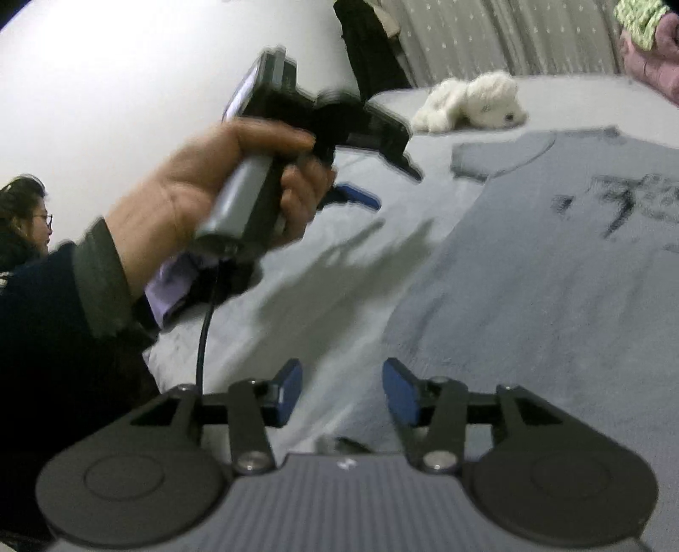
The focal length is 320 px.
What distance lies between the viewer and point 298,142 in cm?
20.3

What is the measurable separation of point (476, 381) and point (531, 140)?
436mm

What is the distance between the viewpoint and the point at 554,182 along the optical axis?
29.7 cm

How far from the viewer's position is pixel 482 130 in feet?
1.76

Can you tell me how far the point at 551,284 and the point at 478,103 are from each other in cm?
50.6

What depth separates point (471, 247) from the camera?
271 mm

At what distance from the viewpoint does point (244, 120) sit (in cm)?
19.0

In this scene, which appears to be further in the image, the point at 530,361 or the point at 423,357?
the point at 423,357

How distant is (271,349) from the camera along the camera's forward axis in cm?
26.9

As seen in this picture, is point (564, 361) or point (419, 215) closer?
point (564, 361)

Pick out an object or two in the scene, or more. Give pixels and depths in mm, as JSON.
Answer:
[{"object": "grey T-shirt", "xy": [552, 272], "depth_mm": 206}, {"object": "bed", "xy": [340, 272], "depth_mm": 321}]

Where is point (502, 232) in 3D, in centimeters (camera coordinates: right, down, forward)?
(14.7, -5.7, 26.9)

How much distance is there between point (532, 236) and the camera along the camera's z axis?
24.6 cm

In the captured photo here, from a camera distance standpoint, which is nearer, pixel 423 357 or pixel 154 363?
pixel 423 357

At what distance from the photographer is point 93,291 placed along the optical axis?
0.482 ft

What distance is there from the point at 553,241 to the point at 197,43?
2110 millimetres

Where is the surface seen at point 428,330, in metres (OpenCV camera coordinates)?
(0.058, 0.027, 0.219)

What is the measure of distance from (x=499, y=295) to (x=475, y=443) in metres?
0.12
